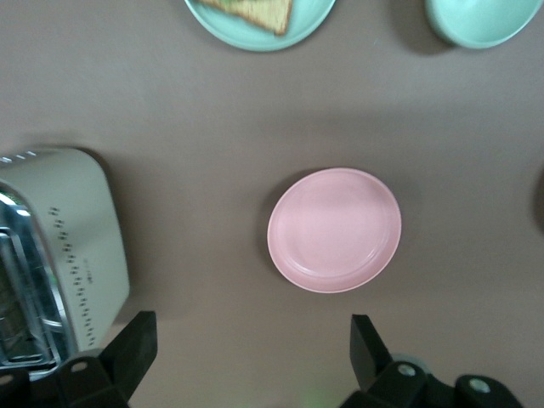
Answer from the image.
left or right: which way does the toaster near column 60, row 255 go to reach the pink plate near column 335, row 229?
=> right
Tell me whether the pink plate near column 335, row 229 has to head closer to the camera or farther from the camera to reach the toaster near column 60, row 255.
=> closer
